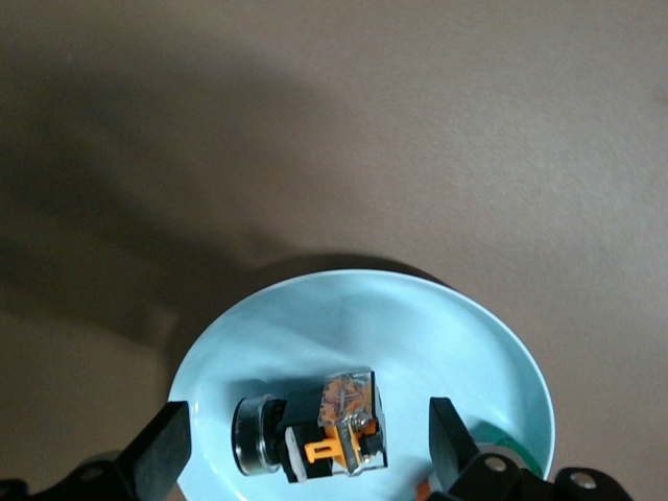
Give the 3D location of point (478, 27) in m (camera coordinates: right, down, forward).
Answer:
(0.055, -0.088, 0.155)

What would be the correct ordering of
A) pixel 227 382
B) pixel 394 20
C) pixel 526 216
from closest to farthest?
pixel 394 20, pixel 526 216, pixel 227 382

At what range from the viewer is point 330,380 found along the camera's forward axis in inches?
7.76

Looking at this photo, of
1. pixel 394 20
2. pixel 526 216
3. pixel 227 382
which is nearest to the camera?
pixel 394 20

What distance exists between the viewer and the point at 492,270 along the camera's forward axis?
0.184m

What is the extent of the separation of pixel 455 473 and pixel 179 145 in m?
0.160

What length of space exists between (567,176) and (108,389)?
245 mm

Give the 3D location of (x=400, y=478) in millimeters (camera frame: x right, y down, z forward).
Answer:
(34, 121, 217)

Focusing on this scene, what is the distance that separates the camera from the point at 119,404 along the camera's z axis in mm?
213

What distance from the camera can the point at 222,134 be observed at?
17.1 centimetres

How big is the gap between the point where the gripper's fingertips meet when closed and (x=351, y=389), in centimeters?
2.7

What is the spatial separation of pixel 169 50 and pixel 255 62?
0.115 feet

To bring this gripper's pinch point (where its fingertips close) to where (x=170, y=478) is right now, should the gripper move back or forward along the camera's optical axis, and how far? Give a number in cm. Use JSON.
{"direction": "back", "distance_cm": 3.2}

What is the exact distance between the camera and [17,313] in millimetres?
199

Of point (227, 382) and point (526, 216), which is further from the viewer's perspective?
point (227, 382)

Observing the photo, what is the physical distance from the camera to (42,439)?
22.1cm

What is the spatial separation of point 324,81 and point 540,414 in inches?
7.07

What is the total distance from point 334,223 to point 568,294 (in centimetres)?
11.3

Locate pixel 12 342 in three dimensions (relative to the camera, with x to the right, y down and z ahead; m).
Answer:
(-0.166, 0.045, 0.204)

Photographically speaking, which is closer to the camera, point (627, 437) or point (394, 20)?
point (394, 20)

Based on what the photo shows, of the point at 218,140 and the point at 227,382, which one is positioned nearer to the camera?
the point at 218,140

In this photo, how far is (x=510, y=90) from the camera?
0.162m

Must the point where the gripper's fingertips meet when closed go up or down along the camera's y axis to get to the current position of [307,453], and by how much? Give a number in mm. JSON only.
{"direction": "down", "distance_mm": 22}

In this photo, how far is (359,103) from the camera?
165 mm

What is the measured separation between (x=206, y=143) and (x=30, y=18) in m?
0.081

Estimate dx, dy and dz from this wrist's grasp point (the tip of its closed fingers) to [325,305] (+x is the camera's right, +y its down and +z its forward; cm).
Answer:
(0.5, -3.9, 2.5)

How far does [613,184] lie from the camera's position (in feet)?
0.560
